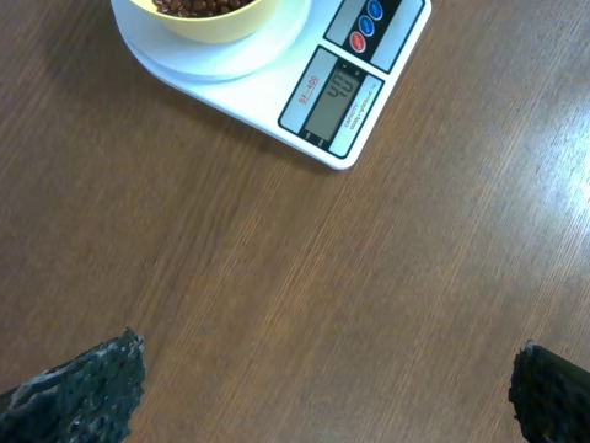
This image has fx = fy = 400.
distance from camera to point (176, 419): 29.1 cm.
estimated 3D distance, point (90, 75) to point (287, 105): 16.1 cm.
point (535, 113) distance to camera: 29.4 cm.
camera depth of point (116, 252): 30.8 cm.
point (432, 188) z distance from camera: 29.4 cm.
